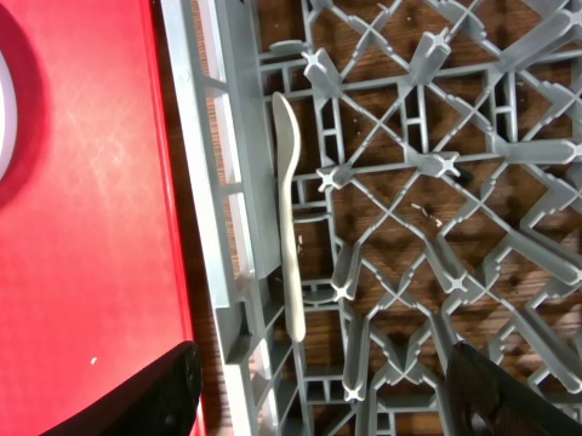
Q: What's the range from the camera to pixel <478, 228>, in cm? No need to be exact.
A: About 25 cm
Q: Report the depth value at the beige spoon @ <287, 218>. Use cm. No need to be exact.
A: About 25 cm
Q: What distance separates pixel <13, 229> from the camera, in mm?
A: About 332 mm
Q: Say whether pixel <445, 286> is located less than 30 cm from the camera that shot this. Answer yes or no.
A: Yes
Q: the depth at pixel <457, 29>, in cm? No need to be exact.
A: About 22 cm
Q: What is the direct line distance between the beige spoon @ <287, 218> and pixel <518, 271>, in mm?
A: About 158 mm
